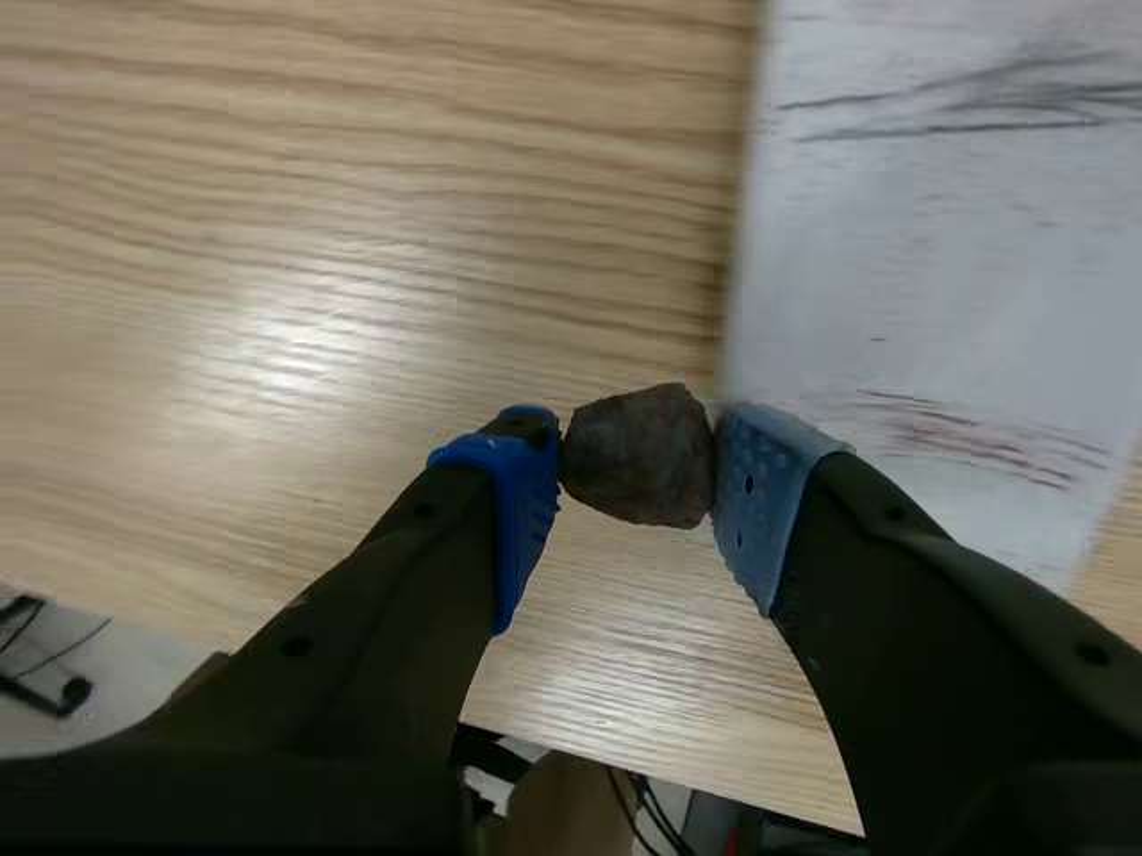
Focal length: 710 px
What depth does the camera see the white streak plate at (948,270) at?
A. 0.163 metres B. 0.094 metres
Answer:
B.
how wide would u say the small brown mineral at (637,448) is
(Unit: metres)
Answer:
0.029 metres
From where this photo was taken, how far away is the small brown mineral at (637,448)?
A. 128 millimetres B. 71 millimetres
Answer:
A.
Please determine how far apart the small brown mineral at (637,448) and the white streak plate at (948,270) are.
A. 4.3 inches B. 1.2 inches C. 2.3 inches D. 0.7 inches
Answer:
C.
